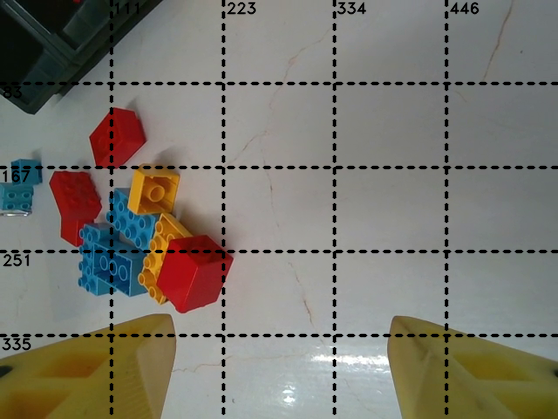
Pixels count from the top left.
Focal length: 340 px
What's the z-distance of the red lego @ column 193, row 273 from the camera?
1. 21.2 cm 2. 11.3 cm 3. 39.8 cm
1
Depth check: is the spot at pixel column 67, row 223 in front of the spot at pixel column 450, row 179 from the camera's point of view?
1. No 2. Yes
1
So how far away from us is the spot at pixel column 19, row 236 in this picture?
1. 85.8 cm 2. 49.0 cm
2
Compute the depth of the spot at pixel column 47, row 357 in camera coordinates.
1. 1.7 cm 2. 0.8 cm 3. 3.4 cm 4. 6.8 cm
4
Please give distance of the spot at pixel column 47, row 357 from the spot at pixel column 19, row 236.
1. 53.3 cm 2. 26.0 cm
1
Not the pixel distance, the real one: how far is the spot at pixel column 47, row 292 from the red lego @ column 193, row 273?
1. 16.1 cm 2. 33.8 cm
2
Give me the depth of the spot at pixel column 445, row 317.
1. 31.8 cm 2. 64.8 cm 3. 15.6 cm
3
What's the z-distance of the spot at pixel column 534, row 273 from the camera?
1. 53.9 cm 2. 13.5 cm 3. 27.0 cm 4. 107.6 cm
2
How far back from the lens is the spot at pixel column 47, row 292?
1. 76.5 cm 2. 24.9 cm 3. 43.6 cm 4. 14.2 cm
3
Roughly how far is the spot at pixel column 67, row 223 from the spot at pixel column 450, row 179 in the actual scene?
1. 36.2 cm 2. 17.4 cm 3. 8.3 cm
1
